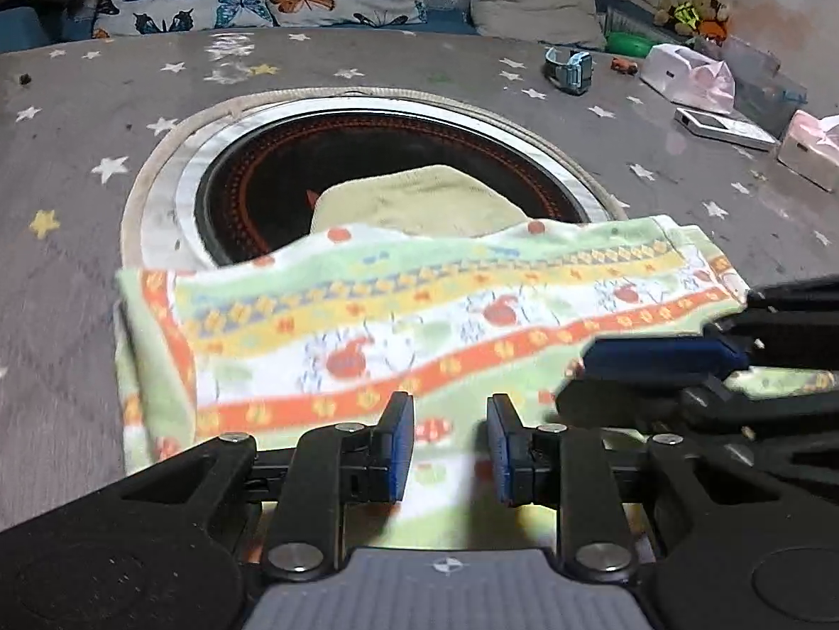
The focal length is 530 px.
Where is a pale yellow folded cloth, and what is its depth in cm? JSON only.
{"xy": [419, 204], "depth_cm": 29.8}
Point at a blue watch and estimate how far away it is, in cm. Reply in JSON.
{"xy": [569, 69], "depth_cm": 51.5}
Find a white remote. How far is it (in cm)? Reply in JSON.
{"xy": [724, 128], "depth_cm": 55.4}
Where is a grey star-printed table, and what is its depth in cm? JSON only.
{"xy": [20, 217], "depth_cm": 22.1}
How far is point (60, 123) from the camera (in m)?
0.30
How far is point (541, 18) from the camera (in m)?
2.01
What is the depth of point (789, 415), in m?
0.11
